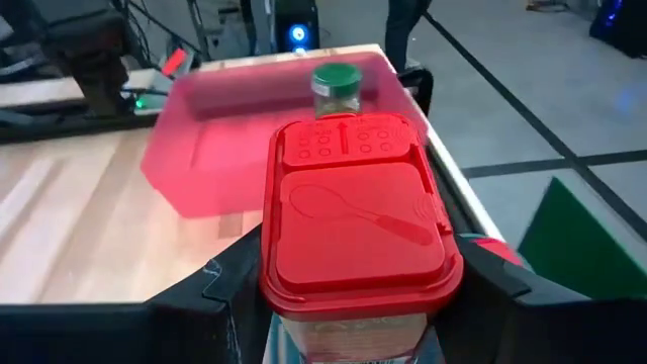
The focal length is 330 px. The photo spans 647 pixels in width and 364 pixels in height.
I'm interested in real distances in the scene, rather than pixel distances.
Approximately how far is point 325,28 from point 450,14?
50.53 inches

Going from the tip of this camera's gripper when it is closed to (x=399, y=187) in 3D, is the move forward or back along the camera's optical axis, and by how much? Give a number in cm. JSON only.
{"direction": "back", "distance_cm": 2.7}

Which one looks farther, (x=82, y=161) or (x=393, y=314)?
(x=82, y=161)

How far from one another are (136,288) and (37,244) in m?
0.129

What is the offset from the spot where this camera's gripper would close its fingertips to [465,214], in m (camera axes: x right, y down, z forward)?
(0.116, 0.012, 0.180)

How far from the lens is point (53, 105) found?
0.465 metres

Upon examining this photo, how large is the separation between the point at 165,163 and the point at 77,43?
0.580 feet

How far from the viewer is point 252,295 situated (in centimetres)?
7.2

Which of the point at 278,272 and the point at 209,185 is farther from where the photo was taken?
the point at 209,185

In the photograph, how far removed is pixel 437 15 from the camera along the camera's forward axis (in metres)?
3.120

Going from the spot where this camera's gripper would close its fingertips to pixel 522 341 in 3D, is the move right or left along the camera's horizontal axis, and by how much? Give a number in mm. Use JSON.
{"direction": "right", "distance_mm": 25}

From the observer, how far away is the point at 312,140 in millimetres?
94

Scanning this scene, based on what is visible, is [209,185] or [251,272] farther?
[209,185]

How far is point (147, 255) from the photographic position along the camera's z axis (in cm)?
29.9

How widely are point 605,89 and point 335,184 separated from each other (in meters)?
2.635

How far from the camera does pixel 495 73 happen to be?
7.313 feet

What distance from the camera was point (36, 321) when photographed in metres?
0.034

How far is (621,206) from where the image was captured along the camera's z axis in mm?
1359

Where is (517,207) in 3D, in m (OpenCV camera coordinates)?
(0.824, 0.116, 1.380)

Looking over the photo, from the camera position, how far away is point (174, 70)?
0.483 m

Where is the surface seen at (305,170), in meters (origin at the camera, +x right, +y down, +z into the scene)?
(-0.004, -0.003, 0.089)

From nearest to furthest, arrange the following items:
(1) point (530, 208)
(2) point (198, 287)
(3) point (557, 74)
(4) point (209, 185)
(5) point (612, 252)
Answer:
1. (2) point (198, 287)
2. (4) point (209, 185)
3. (5) point (612, 252)
4. (1) point (530, 208)
5. (3) point (557, 74)

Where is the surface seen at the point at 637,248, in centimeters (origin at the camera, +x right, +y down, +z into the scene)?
(117.0, 25.2, 120.9)

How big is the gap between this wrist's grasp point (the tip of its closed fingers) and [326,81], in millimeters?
211

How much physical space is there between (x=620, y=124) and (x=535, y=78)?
1.916 ft

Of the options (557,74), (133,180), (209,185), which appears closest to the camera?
(209,185)

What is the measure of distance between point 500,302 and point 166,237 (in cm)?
31.3
